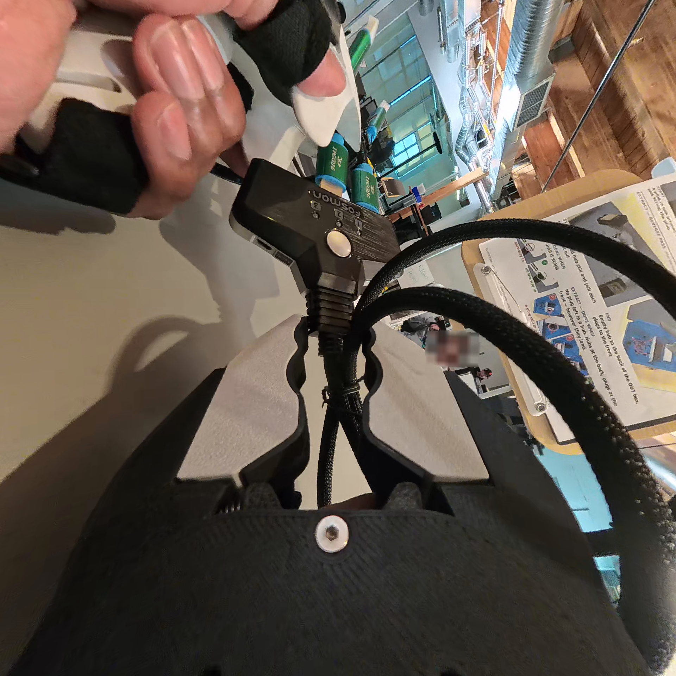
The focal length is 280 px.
**Estimate the distance from the camera to the surface at (x=102, y=194). Measure in centimeters. Format: JSON**
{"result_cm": 8}

**The surface at (x=367, y=364) and the surface at (x=638, y=161): which is further from the camera? Format: JSON**
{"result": "surface at (x=638, y=161)"}

**Could you work out the distance between the surface at (x=367, y=364) and the surface at (x=18, y=205)? Measure in centimeters. Format: JSON**
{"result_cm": 13}

**Seen from the camera, which is farther off, the surface at (x=315, y=133) or the surface at (x=566, y=244)? Format: JSON**
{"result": "surface at (x=315, y=133)"}

**What's the camera's distance to the surface at (x=99, y=493)? Measure in centimeters. Format: JSON**
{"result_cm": 9}

